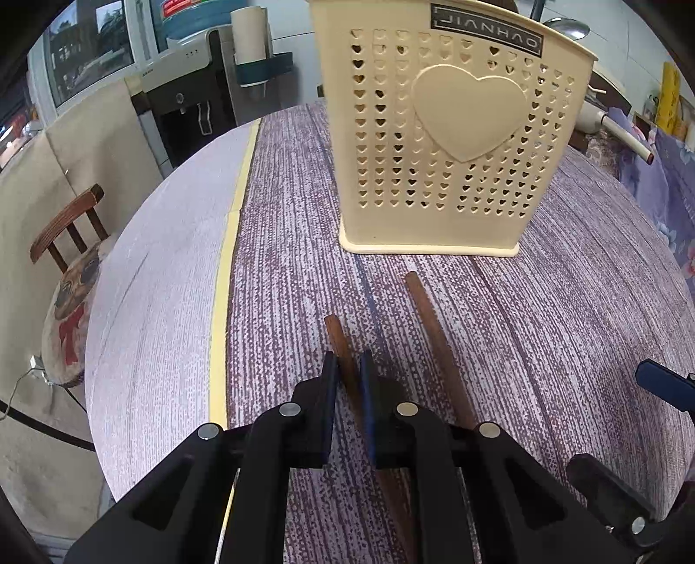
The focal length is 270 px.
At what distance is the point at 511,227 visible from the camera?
14.6 centimetres

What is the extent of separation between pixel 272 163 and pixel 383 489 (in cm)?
29.9

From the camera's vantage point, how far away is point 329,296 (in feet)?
0.501

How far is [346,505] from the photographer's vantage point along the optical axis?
0.088m

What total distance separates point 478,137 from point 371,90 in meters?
0.054

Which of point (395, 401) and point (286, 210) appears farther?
point (286, 210)

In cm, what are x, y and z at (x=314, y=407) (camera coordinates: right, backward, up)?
(-1.1, -8.2, -3.9)

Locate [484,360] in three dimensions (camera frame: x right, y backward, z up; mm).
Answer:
(71, -123, -36)

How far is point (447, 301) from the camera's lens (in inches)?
5.75

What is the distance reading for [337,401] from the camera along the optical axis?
0.386 feet

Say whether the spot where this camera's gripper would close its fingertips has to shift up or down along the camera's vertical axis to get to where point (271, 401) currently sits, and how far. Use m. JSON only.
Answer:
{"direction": "down", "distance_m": 0.019}

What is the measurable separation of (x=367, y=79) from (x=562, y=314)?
17.6 centimetres

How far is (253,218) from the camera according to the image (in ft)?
0.666

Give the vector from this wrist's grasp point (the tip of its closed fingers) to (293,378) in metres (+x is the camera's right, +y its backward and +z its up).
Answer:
(-0.027, 0.006, -0.008)

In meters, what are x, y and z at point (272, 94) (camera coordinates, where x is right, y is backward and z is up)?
(-0.225, -0.612, 0.585)

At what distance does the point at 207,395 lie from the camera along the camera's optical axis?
119 mm

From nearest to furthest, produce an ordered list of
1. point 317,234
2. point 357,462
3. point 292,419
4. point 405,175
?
point 292,419 < point 357,462 < point 405,175 < point 317,234

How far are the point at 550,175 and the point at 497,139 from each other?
4.5cm

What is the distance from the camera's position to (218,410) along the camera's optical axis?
115mm

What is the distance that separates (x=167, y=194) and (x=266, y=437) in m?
0.310

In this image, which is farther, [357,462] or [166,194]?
[166,194]

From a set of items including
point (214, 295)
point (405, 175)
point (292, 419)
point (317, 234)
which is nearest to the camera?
point (292, 419)

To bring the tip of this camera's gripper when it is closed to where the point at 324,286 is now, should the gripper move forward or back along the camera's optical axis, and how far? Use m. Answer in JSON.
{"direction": "forward", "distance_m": 0.026}

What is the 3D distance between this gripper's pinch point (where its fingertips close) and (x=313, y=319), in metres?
0.030

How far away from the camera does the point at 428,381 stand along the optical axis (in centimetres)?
12.0

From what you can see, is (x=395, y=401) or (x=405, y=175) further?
(x=405, y=175)

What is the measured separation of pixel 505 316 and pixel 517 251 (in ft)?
0.189
